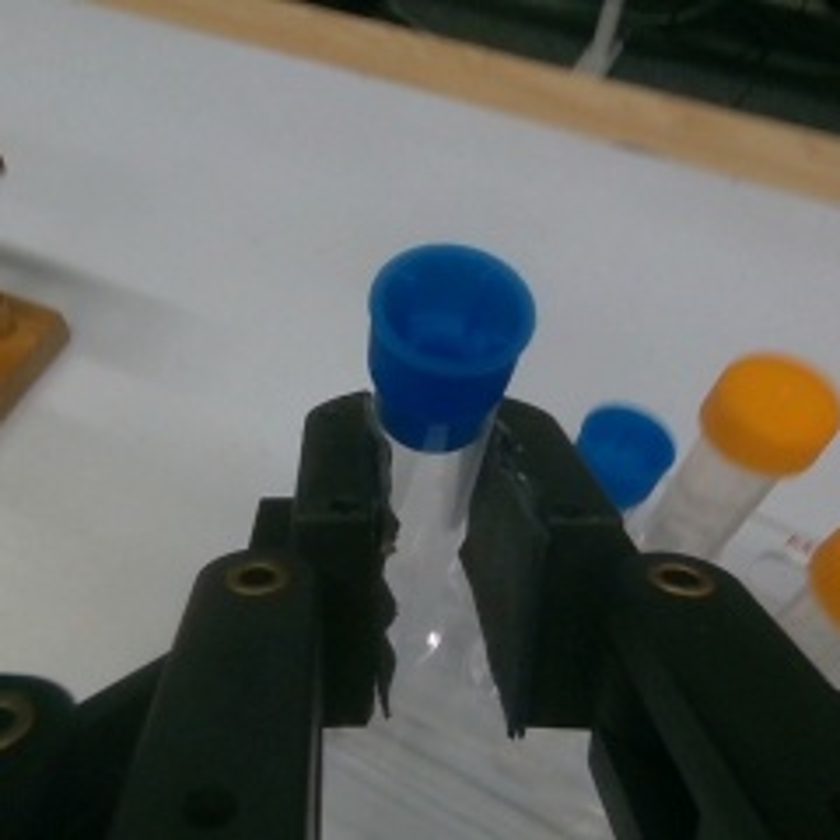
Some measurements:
[INFO] the blue cap at (449, 299) observed depth: 0.07 metres
